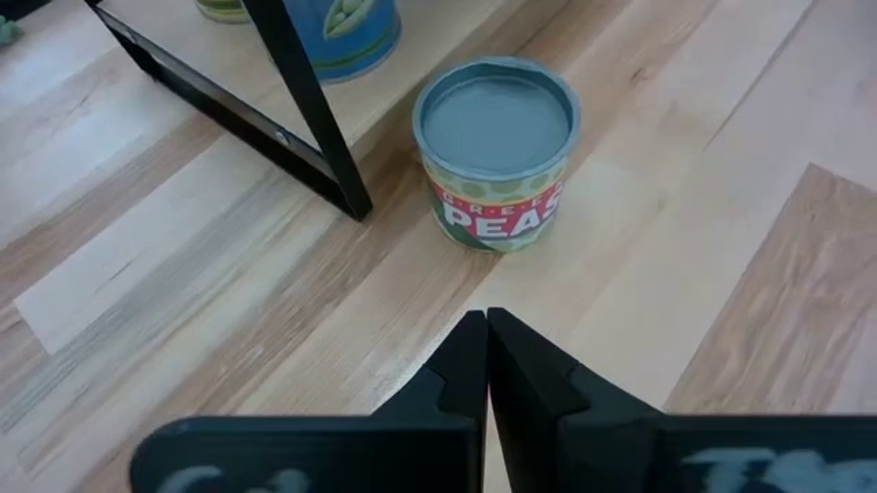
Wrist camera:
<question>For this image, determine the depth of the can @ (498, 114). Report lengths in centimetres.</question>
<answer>The can @ (498, 114) lies at roughly 17.8 centimetres from the camera.</answer>
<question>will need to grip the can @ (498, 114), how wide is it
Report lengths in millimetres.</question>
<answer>The width of the can @ (498, 114) is 54 millimetres.</answer>
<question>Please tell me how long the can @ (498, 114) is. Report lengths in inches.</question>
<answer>The physical length of the can @ (498, 114) comes to roughly 3.2 inches.</answer>
